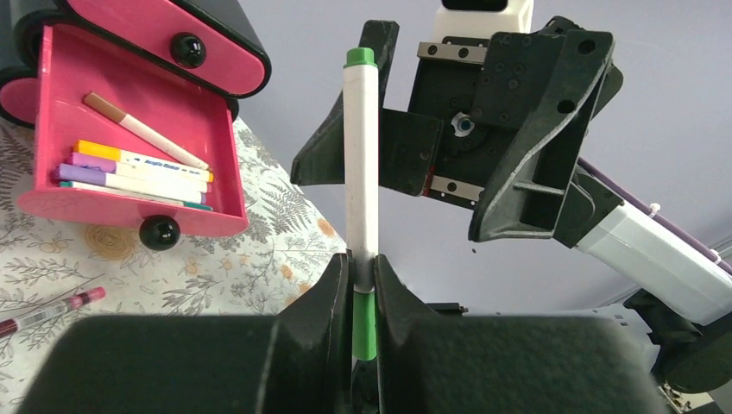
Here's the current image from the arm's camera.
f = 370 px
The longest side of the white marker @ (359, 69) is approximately 9 centimeters.
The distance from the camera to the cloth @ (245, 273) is 43 centimeters.
